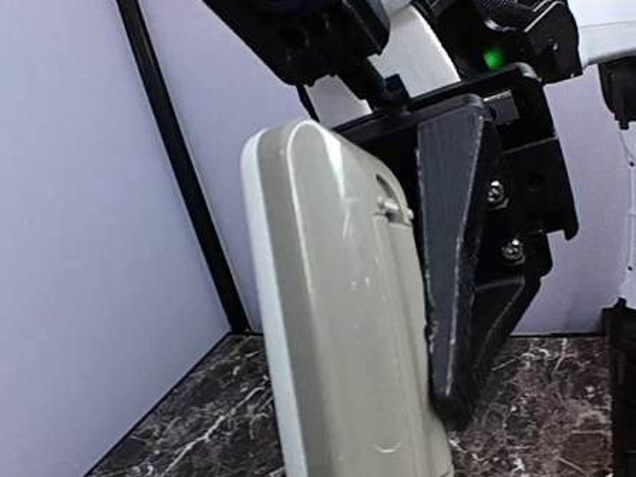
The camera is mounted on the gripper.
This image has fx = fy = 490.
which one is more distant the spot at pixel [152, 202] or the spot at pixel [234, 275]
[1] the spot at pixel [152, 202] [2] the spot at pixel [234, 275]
2

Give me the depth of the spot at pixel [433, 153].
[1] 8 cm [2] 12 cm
2

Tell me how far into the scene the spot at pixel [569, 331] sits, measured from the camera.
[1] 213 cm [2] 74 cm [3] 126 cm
2

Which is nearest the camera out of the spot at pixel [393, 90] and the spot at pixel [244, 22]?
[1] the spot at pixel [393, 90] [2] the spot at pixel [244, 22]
2

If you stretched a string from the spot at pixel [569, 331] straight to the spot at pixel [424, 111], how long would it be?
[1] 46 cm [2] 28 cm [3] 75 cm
3

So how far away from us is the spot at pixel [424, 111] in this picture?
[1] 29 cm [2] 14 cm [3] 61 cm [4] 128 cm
2

